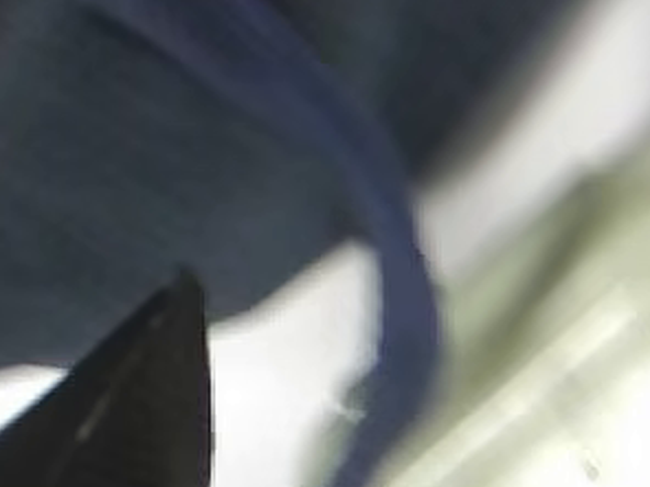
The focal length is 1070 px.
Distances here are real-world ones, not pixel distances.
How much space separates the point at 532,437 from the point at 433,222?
0.09 m

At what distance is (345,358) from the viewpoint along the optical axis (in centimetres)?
32.7

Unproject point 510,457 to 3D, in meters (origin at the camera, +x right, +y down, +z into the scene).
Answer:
(0.040, 0.046, 0.237)

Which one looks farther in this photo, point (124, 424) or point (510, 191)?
point (510, 191)

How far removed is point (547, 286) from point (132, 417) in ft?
0.48

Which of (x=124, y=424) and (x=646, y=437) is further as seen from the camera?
(x=646, y=437)

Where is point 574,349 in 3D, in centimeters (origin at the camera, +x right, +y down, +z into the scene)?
(5.3, 2.3, 22.8)

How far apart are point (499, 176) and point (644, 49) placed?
0.176 feet

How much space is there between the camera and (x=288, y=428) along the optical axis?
33.7 centimetres

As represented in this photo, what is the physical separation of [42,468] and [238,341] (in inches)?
10.18

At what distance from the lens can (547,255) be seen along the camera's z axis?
23.1cm

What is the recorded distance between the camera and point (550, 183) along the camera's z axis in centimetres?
29.1

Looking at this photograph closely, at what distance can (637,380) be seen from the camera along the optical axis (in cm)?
22.2

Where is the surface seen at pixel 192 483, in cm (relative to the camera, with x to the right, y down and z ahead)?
(-1.3, 2.5, 11.8)

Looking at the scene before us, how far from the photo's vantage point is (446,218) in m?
0.31

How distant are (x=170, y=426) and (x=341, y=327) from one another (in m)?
0.22

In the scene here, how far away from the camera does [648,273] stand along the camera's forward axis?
0.22 metres

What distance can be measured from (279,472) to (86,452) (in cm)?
25.5

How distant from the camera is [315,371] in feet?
1.09

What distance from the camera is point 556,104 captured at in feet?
0.95
